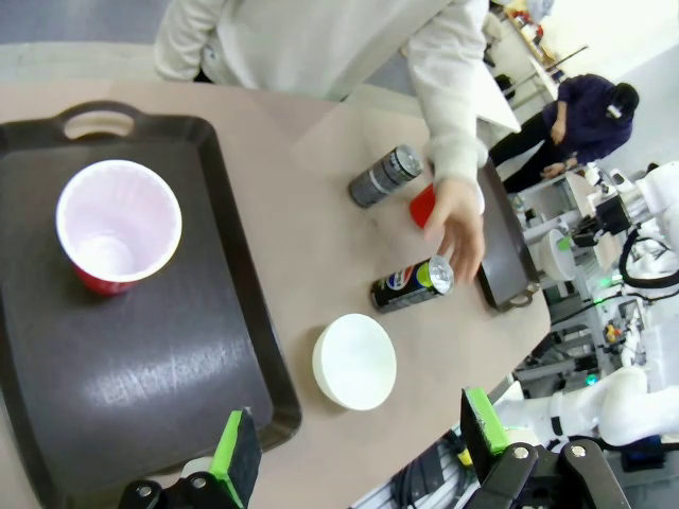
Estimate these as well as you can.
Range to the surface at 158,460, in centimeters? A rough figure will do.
30
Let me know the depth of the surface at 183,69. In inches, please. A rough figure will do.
20
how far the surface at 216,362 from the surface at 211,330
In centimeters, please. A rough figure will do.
3
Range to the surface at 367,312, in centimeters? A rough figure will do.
53
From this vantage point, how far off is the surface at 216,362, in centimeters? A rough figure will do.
37
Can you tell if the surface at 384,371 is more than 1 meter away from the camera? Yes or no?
no
